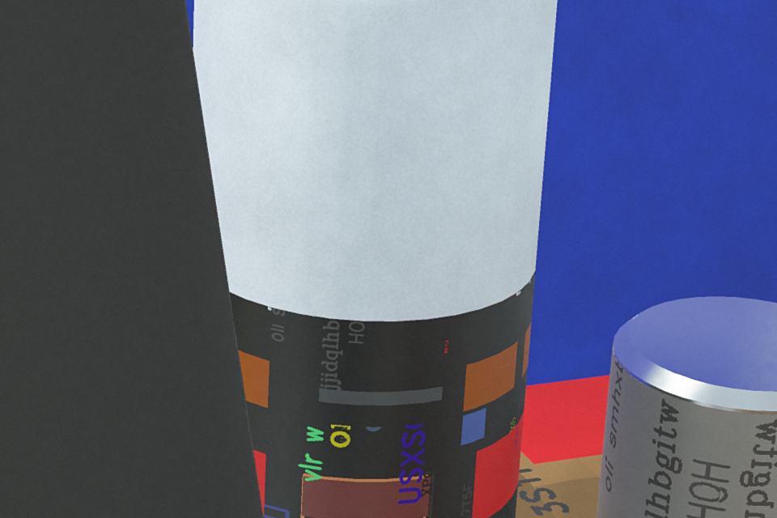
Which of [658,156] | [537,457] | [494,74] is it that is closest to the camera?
[494,74]

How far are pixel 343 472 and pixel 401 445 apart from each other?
1.5 cm

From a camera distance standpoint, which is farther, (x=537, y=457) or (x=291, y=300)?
(x=537, y=457)

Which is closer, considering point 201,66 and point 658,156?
point 201,66

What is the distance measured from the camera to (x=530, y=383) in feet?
3.78

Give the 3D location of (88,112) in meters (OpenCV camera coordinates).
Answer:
(-0.035, -0.017, 0.281)

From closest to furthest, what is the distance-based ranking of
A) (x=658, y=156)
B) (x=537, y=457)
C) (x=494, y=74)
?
(x=494, y=74) → (x=537, y=457) → (x=658, y=156)

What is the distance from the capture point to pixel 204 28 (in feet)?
1.85

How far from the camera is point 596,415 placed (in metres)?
0.88

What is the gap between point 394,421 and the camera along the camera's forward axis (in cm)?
57.4

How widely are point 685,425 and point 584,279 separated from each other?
1.644 ft

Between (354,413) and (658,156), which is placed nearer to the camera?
(354,413)

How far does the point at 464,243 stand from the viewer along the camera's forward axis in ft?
1.85

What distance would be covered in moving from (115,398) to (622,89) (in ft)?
2.77

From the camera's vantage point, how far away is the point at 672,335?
0.68 m

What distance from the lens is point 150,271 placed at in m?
0.29

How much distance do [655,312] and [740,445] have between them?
60 millimetres

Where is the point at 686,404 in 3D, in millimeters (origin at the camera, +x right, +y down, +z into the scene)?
(81, 40, 649)

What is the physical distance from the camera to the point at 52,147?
0.28 m

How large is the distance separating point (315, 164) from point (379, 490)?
85 millimetres

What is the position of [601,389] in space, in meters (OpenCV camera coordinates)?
(0.081, 0.050, 0.904)

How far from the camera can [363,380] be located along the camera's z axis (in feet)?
1.86

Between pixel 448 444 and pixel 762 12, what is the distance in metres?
0.63
